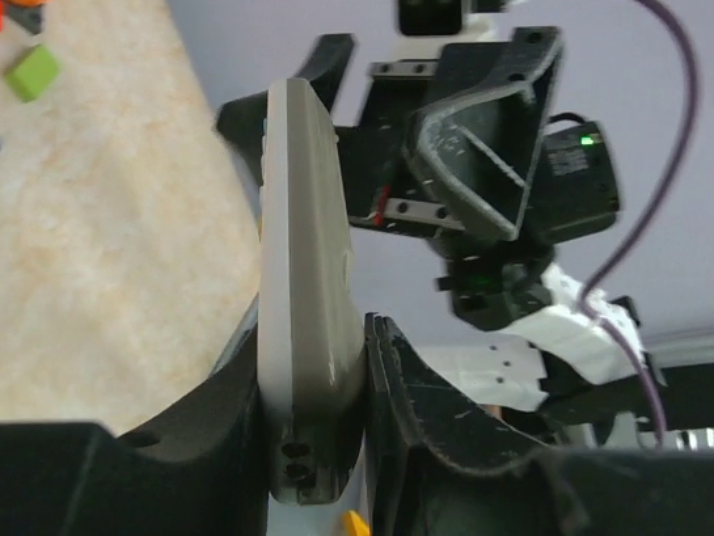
Determine whether the point at x=642, y=155 is positioned farther from the camera than the point at x=16, y=385.

Yes

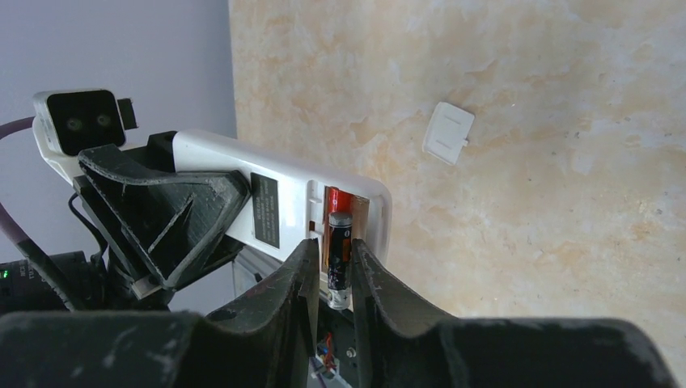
Determine whether the point at x=276, y=132 is positioned farther from the camera than the point at x=645, y=246.

Yes

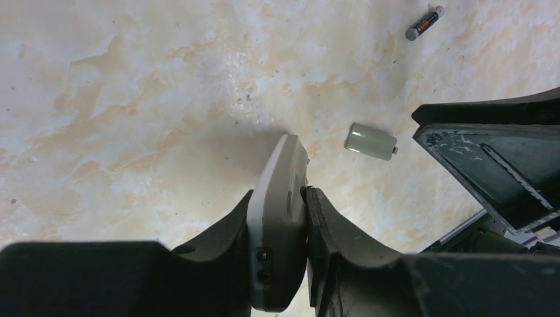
Determine whether the point at x=462, y=43 is positioned farther from the camera than the point at x=341, y=265.

Yes

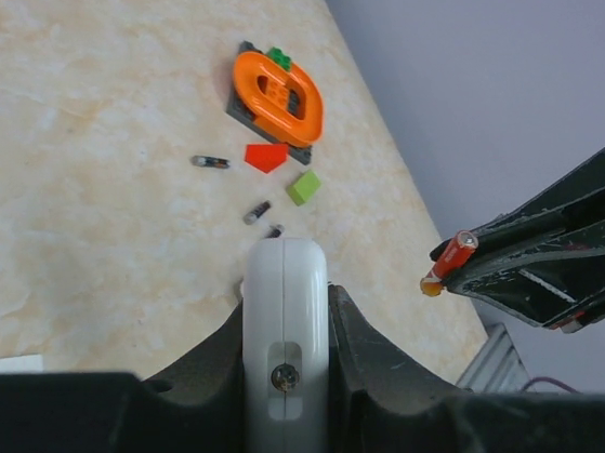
Determine whether the point at x=7, y=83 is positioned farther from the camera than the point at x=404, y=405.

Yes

